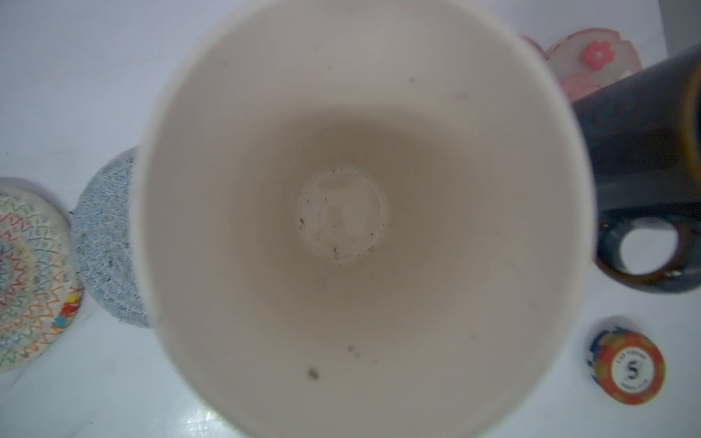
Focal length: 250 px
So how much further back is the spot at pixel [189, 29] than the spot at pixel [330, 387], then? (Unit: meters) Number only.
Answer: 0.096
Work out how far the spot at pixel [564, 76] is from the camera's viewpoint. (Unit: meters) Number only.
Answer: 0.156
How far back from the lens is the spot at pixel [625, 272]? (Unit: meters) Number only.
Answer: 0.099
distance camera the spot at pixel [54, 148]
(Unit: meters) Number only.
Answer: 0.155
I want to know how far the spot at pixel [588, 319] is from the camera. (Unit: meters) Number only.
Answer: 0.157
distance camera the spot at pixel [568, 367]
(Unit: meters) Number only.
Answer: 0.157
